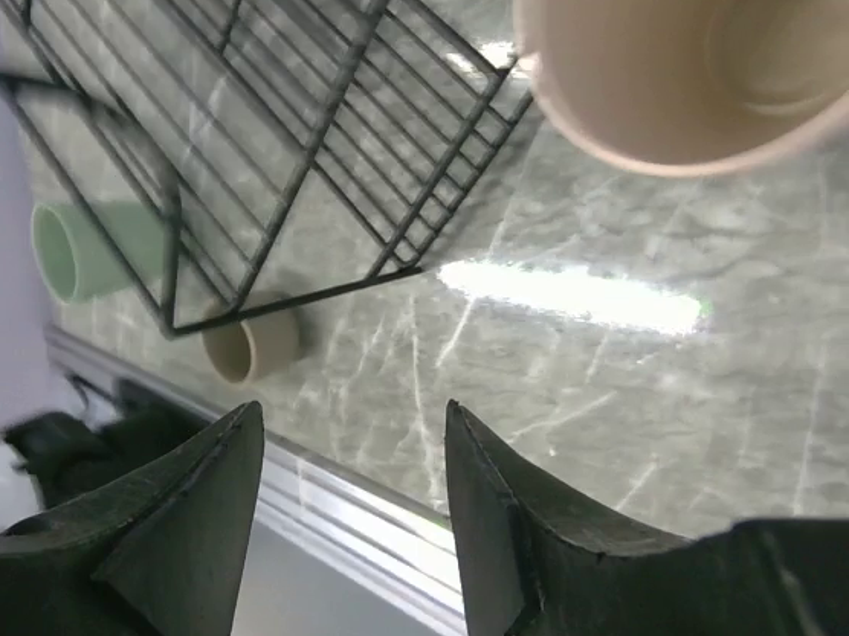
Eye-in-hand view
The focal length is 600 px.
### With a horizontal ruler's zero at the left edge of the photo, which has the larger reading, the beige cup at pixel [687, 78] or the green tumbler at pixel [80, 269]?
the beige cup

### Working right-to-left across the frame, which of the beige cup at pixel [687, 78] and the green tumbler at pixel [80, 269] gets handled last, the green tumbler at pixel [80, 269] or the beige cup at pixel [687, 78]?
the green tumbler

### Consider two claims. First: the beige cup at pixel [687, 78] is farther from the lens than the green tumbler at pixel [80, 269]. Second: the green tumbler at pixel [80, 269] is farther from the lens than the beige cup at pixel [687, 78]. Which one is correct, the second claim or the first claim?
the second claim

### Assuming the green tumbler at pixel [80, 269] and the beige cup at pixel [687, 78] were identical in real size, which would cover fewer pixels, the green tumbler at pixel [80, 269] or the beige cup at pixel [687, 78]?
the green tumbler

